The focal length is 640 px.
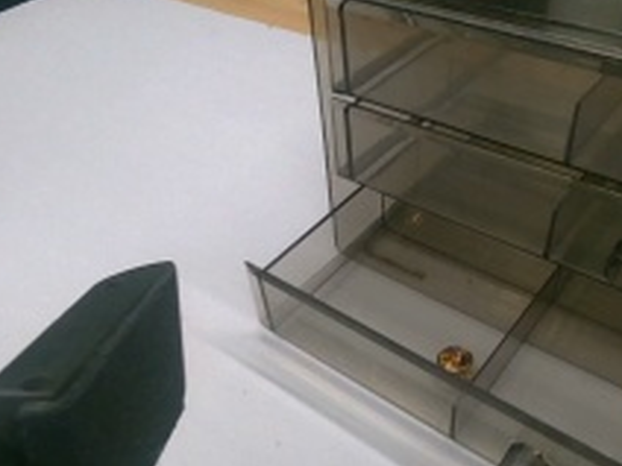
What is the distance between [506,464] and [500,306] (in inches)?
2.86

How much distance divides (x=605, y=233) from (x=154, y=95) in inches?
11.08

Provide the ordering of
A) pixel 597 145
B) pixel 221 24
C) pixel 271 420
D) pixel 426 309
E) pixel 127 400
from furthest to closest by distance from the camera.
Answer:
pixel 221 24 → pixel 426 309 → pixel 271 420 → pixel 597 145 → pixel 127 400

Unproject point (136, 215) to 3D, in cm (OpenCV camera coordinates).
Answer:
(-7.7, -0.8, 28.7)

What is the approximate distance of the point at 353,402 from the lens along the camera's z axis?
0.199 m

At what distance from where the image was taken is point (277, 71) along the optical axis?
383 millimetres

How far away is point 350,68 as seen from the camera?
19.4cm

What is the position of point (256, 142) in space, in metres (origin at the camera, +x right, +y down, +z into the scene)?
(-0.027, -0.045, 0.324)

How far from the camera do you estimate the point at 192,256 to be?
261 millimetres

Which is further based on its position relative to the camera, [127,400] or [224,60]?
[224,60]

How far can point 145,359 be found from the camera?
83 millimetres

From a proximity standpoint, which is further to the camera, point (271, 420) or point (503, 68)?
point (271, 420)

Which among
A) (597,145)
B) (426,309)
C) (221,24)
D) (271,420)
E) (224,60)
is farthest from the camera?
(221,24)

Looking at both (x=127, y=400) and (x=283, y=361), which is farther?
(x=283, y=361)

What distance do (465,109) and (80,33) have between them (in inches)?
14.44

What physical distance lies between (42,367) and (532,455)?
12.7 cm

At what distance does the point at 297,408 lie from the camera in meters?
0.199

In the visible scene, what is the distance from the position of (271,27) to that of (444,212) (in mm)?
277

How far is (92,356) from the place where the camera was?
0.072m

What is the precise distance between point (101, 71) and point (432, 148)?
0.927 feet

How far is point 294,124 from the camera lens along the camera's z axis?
1.096 feet

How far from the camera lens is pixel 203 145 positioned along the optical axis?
1.073ft

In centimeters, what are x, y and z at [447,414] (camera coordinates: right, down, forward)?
(3.8, 5.1, 17.4)
